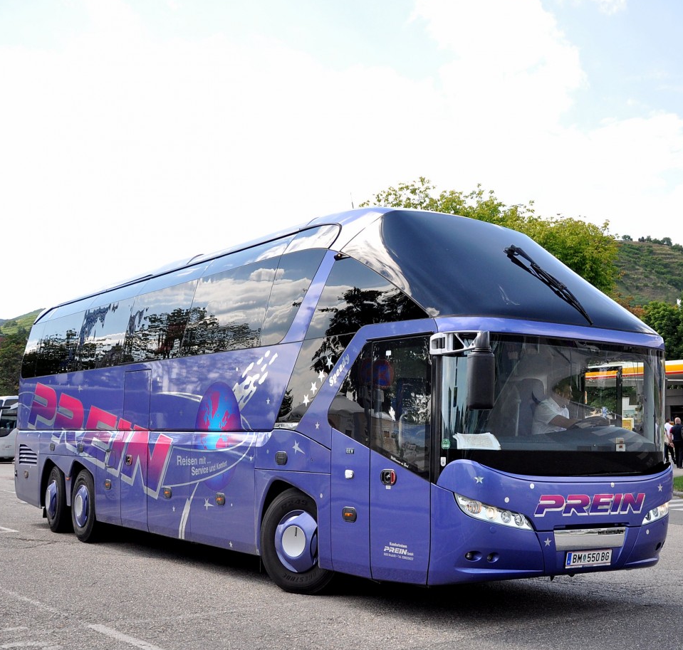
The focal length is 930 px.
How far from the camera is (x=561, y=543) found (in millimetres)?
7381

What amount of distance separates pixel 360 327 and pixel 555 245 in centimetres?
3759

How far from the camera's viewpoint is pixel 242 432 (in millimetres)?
9859

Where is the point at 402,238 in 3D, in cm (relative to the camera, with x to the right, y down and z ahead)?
(55, -78, 838)

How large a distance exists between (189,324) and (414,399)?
456 centimetres

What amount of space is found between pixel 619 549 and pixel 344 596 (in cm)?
260

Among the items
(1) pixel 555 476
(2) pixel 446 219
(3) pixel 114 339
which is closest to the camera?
(1) pixel 555 476

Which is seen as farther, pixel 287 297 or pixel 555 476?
pixel 287 297

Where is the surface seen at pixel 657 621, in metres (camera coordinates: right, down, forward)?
(2.58, 2.42, 7.58)

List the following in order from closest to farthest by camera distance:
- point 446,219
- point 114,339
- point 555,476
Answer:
point 555,476 → point 446,219 → point 114,339

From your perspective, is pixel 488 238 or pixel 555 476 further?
pixel 488 238

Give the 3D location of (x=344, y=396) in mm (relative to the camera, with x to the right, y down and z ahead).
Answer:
(26, 643, 8393)

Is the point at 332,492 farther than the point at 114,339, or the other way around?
the point at 114,339

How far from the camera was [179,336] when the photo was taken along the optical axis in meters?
11.6

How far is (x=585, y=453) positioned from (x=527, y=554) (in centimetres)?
101

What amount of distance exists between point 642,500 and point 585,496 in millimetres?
712

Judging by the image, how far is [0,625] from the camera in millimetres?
7328

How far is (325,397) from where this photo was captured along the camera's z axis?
8.60m

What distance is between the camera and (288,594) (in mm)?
8927

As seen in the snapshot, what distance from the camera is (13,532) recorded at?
14502 mm

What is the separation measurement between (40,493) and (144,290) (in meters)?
4.80

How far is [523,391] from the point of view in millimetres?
7533

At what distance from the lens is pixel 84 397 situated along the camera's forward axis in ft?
46.6
